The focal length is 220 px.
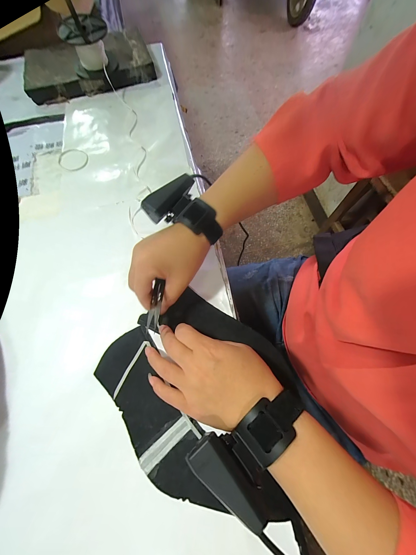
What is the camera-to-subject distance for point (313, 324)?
12.62 inches

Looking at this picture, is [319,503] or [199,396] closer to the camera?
[319,503]

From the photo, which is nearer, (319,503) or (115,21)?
(319,503)

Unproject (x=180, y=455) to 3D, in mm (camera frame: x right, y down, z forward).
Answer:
(-29, 187, 230)

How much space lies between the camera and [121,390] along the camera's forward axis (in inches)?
10.11

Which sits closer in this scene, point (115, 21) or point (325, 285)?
point (325, 285)

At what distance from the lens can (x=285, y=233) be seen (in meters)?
1.151

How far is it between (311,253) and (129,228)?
3.300 ft

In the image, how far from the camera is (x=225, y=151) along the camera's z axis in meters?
1.230

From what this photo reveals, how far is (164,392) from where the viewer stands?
0.227 m

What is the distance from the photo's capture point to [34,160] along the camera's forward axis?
1.349 ft

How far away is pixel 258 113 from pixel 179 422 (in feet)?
4.863

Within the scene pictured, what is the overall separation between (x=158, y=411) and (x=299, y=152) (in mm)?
331

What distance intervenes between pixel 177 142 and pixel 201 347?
0.393 m

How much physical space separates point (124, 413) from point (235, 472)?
14.0cm

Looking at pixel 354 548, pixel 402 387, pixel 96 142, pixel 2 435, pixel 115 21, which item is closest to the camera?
pixel 354 548

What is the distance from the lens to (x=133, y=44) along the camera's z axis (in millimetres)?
497

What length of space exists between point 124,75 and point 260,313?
0.591m

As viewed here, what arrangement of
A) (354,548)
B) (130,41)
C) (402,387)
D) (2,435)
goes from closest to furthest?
(354,548)
(402,387)
(2,435)
(130,41)

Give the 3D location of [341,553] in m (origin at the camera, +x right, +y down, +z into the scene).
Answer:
(0.089, 0.184, 0.146)

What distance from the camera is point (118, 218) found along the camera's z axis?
36.2 centimetres

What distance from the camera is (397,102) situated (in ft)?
0.584

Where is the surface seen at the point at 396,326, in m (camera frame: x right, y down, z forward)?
(0.156, 0.041, 0.181)
